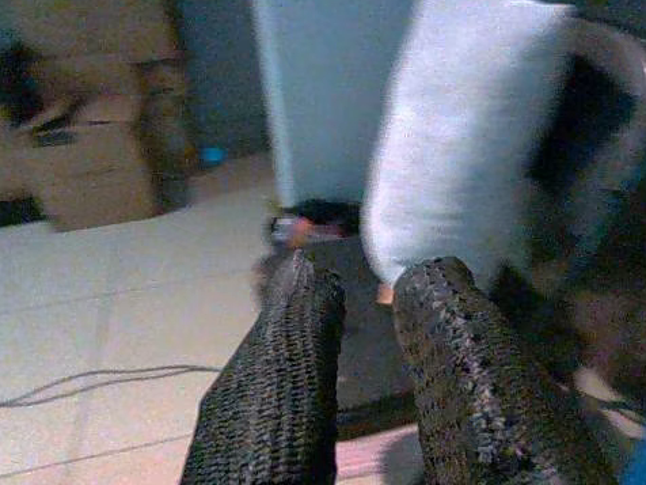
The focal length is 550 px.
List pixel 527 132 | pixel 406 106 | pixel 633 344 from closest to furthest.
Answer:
pixel 527 132, pixel 406 106, pixel 633 344

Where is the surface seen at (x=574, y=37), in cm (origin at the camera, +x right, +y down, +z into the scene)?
(28.2, -23.0, 60.4)

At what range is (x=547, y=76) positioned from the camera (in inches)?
20.99

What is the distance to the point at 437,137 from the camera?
24.56 inches

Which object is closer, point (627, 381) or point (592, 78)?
point (592, 78)

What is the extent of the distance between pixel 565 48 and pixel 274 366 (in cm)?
55.4

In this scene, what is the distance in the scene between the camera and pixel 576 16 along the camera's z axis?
0.61m

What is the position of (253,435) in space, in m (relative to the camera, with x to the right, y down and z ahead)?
(-0.008, 0.021, 0.061)

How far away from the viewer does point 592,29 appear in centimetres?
58.0

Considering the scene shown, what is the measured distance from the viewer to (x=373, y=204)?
0.76 m

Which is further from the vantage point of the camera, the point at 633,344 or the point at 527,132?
the point at 633,344

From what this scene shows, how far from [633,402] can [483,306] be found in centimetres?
106.3

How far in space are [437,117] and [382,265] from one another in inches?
8.44

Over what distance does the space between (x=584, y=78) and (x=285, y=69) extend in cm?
69.2

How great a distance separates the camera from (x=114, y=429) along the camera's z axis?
1068 mm

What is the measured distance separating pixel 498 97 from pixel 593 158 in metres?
0.11

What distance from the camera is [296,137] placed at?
1.22m

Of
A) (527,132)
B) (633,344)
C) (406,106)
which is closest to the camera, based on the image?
(527,132)

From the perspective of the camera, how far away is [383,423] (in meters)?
0.61

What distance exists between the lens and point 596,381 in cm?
106.0

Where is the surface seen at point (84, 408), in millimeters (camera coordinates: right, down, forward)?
(-481, 335, 1120)

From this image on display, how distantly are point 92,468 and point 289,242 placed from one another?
0.55 metres
